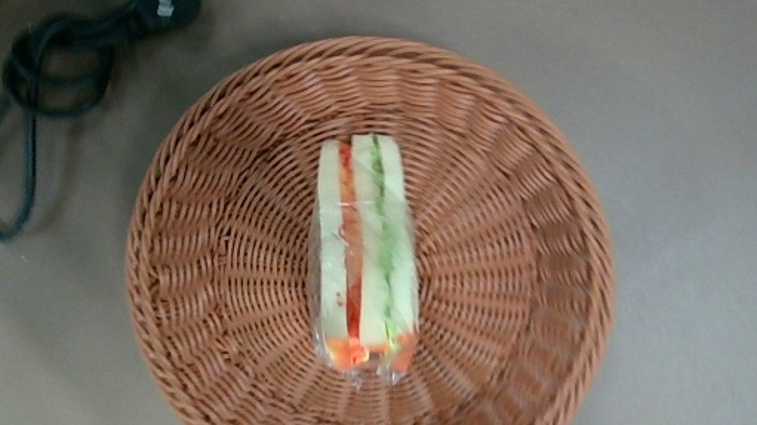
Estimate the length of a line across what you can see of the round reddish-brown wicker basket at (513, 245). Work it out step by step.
True size ≈ 28.9 cm
Opposite edges: (172, 406), (565, 141)
Size in pixels = √((565 − 172)² + (406 − 141)²) = 474 px
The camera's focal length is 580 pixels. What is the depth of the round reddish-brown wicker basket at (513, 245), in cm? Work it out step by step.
Depth = focal length × true size / size in pixels = 580 × 28.9 / 474 = 35.4 cm
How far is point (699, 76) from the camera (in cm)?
36.2
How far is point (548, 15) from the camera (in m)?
0.36
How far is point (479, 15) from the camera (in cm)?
36.3
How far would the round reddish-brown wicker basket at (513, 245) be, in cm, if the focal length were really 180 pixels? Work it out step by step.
Depth = focal length × true size / size in pixels = 180 × 28.9 / 474 = 11.0 cm
